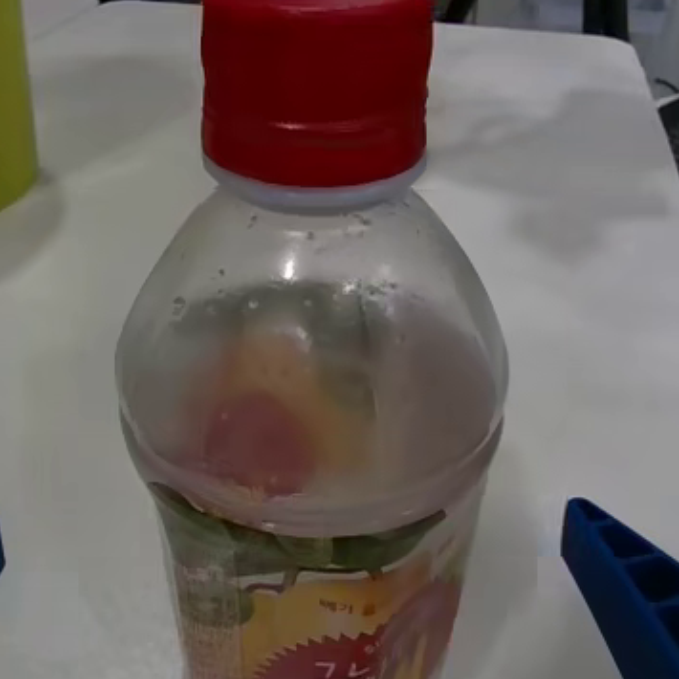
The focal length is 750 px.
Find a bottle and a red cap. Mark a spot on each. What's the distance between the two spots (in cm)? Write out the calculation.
Bottle: pixel (312, 402), depth ≈ 10.7 cm
Red cap: pixel (306, 71), depth ≈ 8.9 cm
Gap across the image ≈ 4.1 cm
Depth gap = 10.7 - 8.9 = 1.8 cm
Distance = √(gap across the image² + depth gap²) = √(4.1² + 1.8²) = 4.5 cm
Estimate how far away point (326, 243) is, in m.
0.104
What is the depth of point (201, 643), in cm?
14.3
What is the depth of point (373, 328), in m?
0.106
